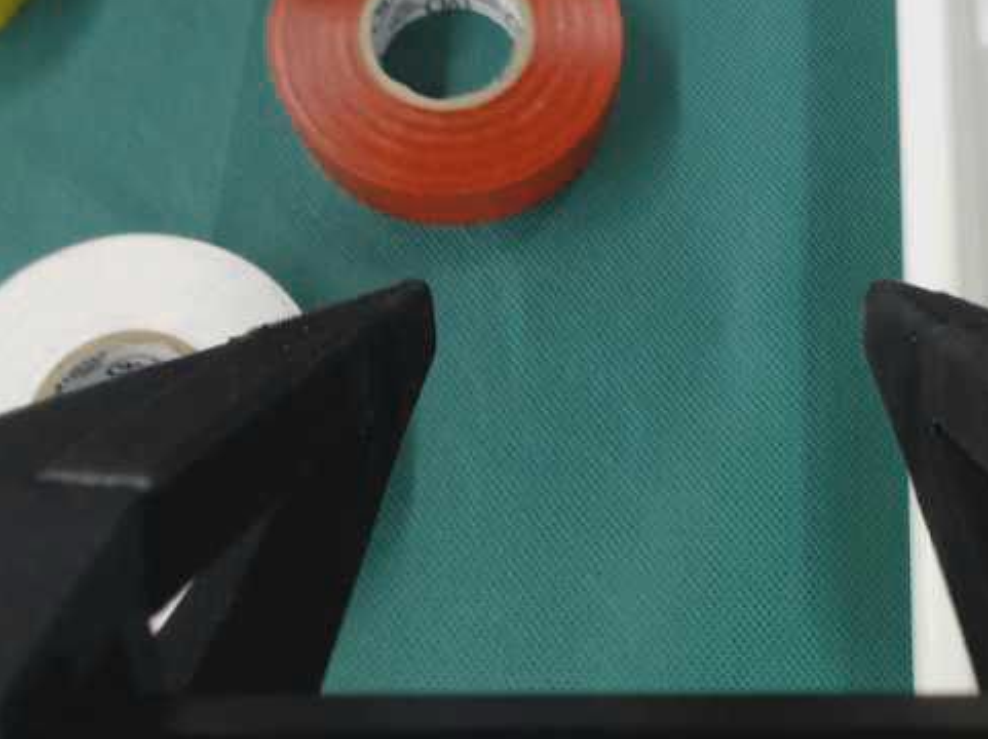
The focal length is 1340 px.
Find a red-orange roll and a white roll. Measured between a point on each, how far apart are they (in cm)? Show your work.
Red-orange roll: pixel (553, 85), depth ≈ 27.6 cm
White roll: pixel (120, 296), depth ≈ 25.5 cm
Gap across the image ≈ 9.2 cm
Depth gap = 27.6 − 25.5 = 2.1 cm
Distance = √(gap across the image² + depth gap²) = √(9.2² + 2.1²) = 9.4 cm
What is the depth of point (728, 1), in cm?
30.7
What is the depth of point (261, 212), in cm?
28.2
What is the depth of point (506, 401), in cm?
27.2
